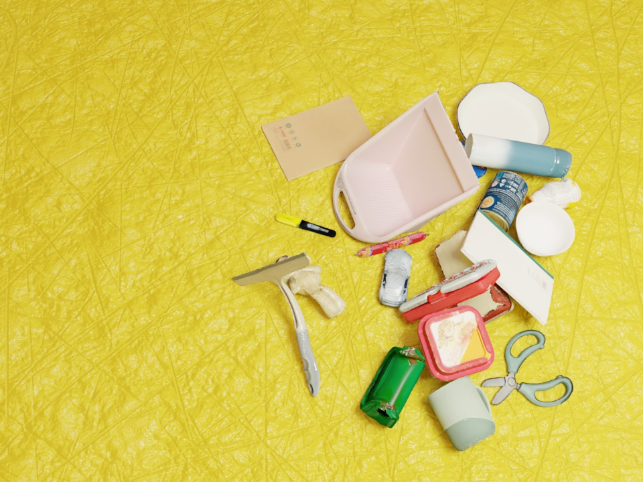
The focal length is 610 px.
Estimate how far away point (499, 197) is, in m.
1.204
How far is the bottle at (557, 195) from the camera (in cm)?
126.4
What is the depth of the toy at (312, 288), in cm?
113.9
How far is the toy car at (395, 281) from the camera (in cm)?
117.3
